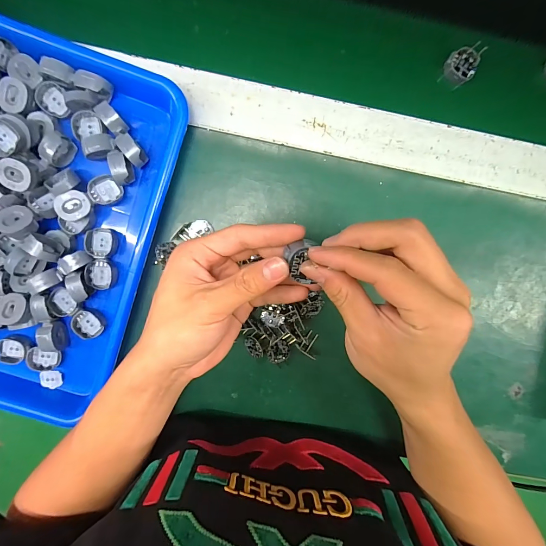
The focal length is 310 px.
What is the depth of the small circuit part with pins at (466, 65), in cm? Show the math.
Endpoints: (478, 41), (456, 88)
Actual span ~ 5.1 cm
Span in the image = sqrt((478 - 456)**2 + (88 - 41)**2) = 52 px
Distance = focal length * actual span / span in the image = 310 * 5.1 / 52 = 30.4 cm
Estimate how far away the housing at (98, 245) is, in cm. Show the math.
Endpoints: (83, 243), (117, 243)
Actual span ~ 3.2 cm
Span in the image = 117 - 83 = 34 px
Distance = focal length * actual span / span in the image = 310 * 3.2 / 34 = 29.2 cm
